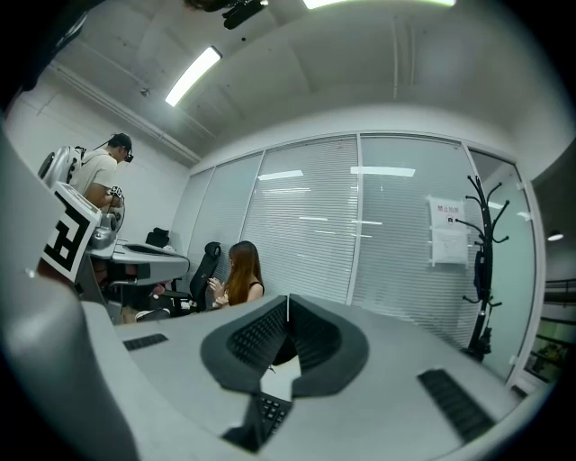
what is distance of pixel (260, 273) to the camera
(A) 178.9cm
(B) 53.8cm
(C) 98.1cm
C
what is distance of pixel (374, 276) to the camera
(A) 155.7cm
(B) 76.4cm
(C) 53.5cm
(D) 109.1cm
B
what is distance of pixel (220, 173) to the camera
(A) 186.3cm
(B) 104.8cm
A
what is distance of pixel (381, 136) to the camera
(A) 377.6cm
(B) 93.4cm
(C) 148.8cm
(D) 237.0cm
B
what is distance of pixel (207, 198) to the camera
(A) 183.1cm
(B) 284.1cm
A
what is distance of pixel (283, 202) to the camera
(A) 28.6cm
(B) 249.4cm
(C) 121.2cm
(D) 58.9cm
C
